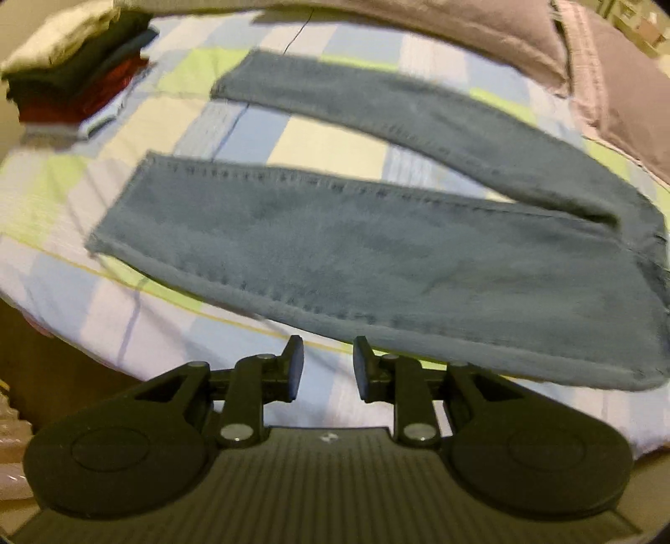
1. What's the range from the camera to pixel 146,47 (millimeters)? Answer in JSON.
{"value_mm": 480}
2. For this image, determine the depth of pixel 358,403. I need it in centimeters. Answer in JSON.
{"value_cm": 26.4}
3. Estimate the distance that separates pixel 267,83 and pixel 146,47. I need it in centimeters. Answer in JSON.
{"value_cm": 41.4}
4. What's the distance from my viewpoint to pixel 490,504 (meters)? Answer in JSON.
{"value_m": 0.039}
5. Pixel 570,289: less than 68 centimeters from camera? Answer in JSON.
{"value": true}
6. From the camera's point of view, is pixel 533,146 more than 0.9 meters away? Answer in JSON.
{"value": false}
